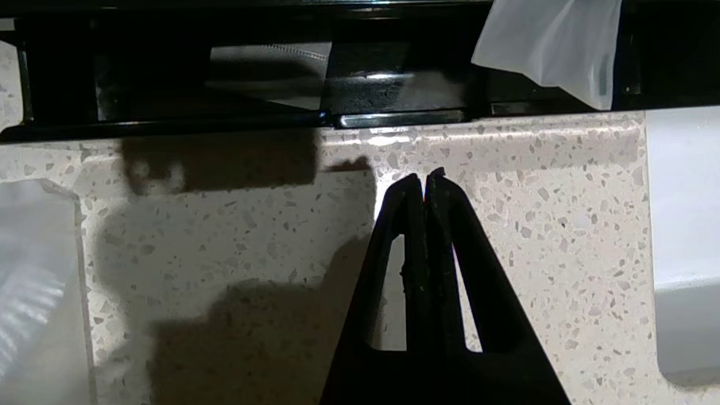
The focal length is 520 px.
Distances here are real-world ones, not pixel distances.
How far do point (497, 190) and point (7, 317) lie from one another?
0.18 meters

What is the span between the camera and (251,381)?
0.641 feet

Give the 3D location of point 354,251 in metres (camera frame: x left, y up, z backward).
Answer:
(0.002, -0.019, -0.198)

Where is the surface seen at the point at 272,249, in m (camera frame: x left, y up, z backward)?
(0.033, -0.018, -0.195)

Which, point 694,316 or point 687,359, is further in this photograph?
point 694,316

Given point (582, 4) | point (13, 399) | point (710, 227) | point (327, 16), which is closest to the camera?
point (582, 4)

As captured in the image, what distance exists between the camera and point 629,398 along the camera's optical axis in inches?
8.25

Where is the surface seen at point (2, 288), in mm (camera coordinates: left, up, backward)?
(120, -29, -176)

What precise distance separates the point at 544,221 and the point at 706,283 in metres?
0.22

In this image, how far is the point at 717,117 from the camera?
0.36 m

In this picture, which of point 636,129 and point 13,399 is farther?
point 636,129

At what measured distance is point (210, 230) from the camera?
19.3 centimetres

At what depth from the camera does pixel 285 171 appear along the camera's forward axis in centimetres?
19.5

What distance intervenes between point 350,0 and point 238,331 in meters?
0.13

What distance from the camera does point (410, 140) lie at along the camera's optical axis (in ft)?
0.66

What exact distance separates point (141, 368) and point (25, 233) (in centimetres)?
6.2

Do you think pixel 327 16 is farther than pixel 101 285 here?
No

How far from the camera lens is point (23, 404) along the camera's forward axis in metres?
0.18

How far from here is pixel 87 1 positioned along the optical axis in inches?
4.89

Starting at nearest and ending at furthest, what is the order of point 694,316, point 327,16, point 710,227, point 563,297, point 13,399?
point 327,16, point 13,399, point 563,297, point 694,316, point 710,227

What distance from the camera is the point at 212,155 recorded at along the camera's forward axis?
0.632 feet

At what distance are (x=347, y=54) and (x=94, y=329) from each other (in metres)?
0.14
